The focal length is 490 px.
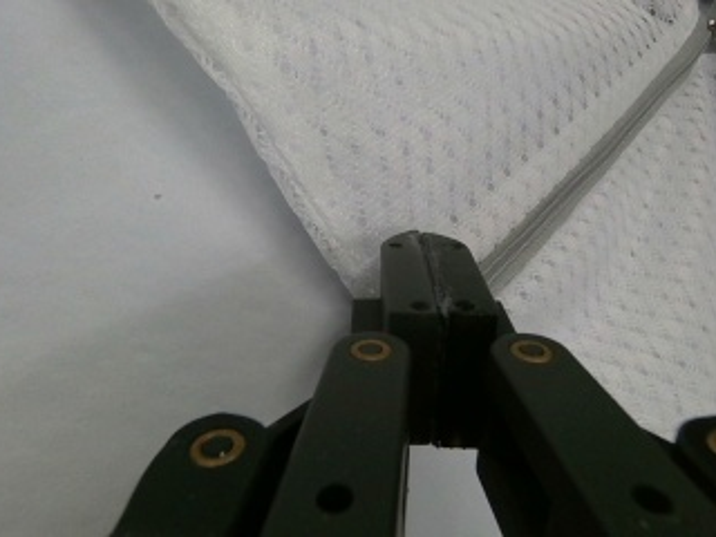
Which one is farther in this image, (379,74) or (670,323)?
(670,323)

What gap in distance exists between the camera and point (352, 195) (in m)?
0.100

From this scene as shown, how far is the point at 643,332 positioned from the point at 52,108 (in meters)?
0.161

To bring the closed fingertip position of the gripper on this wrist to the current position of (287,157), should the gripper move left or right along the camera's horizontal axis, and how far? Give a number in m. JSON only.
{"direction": "left", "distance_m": 0.027}

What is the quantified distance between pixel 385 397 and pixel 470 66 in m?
0.110

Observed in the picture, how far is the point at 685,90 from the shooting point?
0.644 feet

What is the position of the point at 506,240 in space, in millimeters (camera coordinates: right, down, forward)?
(37, -7, 121)

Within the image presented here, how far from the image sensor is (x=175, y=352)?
0.293 feet

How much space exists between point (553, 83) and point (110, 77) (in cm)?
12.5

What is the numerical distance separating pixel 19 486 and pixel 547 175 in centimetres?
13.5

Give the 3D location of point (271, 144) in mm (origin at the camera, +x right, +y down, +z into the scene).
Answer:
(-17, -24, 95)

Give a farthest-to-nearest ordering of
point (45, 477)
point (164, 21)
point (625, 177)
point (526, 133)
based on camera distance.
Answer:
1. point (625, 177)
2. point (526, 133)
3. point (164, 21)
4. point (45, 477)

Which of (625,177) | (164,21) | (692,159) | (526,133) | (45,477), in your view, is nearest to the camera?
(45,477)

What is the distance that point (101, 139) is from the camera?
0.303ft

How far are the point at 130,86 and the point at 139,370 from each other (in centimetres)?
5.6

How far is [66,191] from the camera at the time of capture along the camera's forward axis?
8.8 centimetres

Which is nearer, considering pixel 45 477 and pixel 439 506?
pixel 45 477

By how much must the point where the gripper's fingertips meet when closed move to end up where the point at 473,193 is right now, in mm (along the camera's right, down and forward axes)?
(15, -20, 6)

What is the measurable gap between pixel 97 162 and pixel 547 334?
10.7 centimetres

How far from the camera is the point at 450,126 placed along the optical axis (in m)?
0.119

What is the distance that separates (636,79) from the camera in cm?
17.8

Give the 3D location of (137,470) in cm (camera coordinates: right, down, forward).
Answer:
(-3.7, 3.4, 8.2)

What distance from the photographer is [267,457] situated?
58mm

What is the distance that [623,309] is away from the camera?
5.61 inches

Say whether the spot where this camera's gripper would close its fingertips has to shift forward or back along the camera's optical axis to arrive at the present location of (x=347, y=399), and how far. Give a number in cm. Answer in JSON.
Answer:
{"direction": "back", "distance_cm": 5.0}

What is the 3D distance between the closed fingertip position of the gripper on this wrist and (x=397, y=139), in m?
0.031

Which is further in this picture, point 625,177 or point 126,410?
point 625,177
